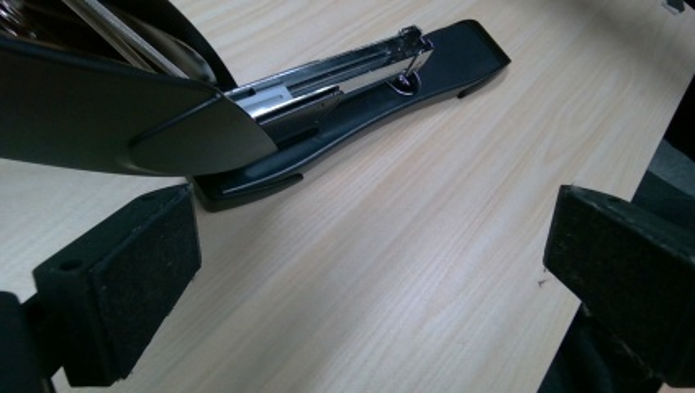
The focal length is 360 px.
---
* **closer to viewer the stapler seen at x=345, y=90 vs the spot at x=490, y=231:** The stapler seen at x=345, y=90.
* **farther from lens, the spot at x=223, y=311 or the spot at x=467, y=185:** The spot at x=467, y=185.
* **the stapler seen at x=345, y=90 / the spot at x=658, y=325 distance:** 15 cm.
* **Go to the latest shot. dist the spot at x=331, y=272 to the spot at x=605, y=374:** 16 cm.
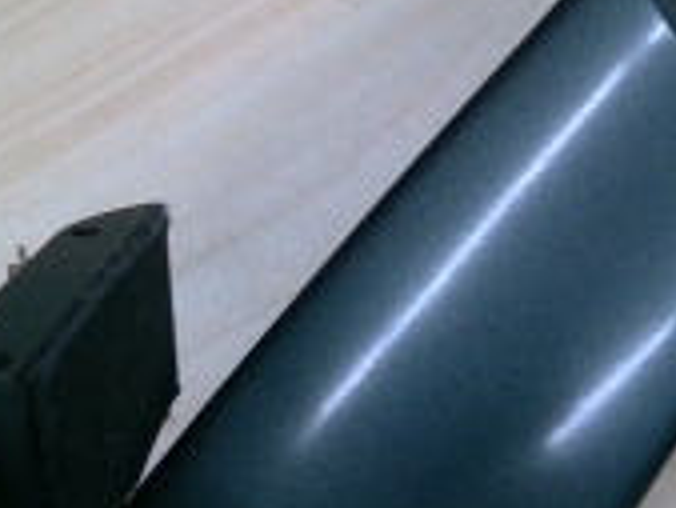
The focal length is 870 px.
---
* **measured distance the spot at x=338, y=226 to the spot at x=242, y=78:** 4 cm.
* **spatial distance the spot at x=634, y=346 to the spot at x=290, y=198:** 9 cm.
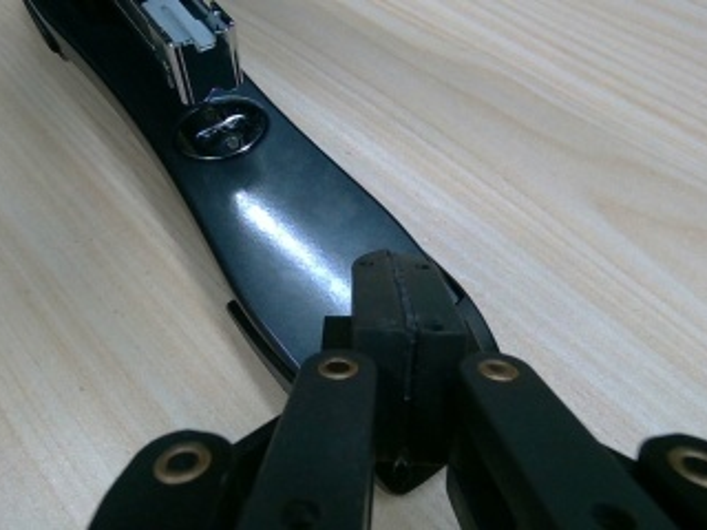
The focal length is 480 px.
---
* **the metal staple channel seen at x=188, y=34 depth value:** 12 cm.
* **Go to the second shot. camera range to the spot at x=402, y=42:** 17 cm.
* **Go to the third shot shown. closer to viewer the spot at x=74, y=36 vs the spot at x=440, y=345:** The spot at x=440, y=345.
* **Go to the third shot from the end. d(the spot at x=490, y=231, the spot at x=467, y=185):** 3 cm.
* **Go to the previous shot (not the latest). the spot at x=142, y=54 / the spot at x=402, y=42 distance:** 5 cm.
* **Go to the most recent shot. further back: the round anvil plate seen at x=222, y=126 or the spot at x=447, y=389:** The round anvil plate seen at x=222, y=126.
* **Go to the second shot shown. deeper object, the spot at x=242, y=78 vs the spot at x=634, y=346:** The spot at x=242, y=78.
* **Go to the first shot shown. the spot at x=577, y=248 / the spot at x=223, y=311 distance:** 14 cm.
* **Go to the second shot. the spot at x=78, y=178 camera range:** 17 cm.
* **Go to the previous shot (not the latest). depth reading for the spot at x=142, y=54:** 18 cm.
